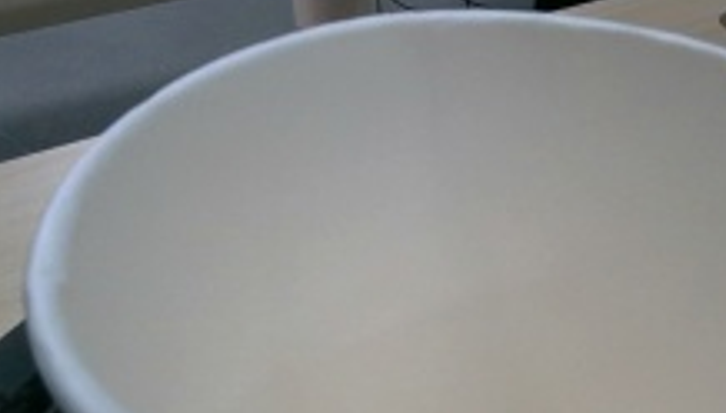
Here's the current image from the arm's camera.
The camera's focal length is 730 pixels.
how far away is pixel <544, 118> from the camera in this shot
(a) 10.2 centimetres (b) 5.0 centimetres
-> (a)
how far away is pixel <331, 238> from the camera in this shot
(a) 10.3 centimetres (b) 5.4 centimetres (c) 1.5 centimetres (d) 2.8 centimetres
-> (a)
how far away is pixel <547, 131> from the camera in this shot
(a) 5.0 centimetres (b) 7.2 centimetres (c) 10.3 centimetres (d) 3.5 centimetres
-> (c)
